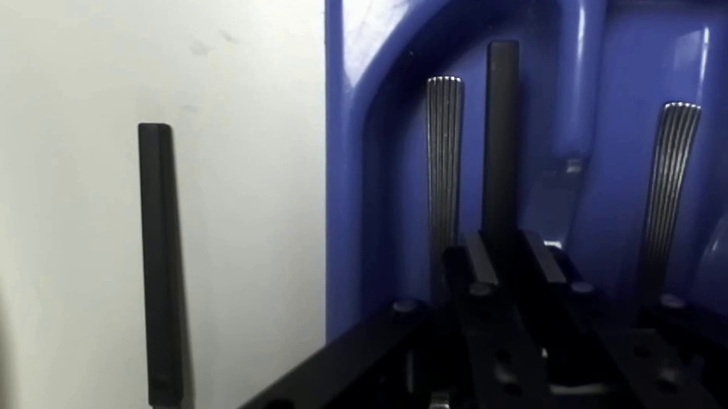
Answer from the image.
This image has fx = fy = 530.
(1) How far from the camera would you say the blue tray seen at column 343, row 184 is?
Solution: 16.2 centimetres
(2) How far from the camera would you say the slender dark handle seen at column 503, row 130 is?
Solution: 15.5 centimetres
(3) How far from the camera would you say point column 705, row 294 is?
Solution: 19.1 centimetres
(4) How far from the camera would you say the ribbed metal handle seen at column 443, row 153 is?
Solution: 19.2 centimetres
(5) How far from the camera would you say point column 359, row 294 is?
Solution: 17.0 centimetres
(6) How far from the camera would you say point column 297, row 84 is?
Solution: 20.1 centimetres
